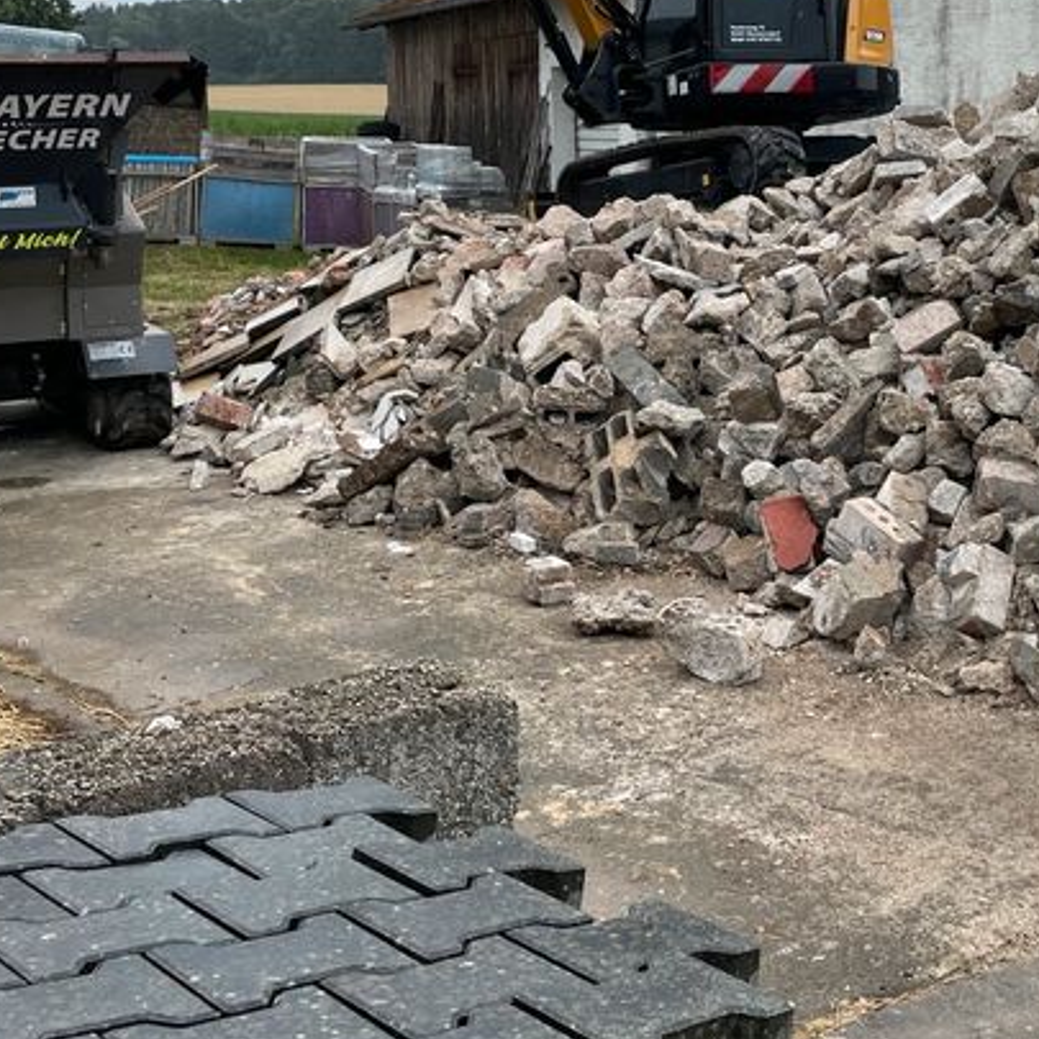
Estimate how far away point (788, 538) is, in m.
7.523
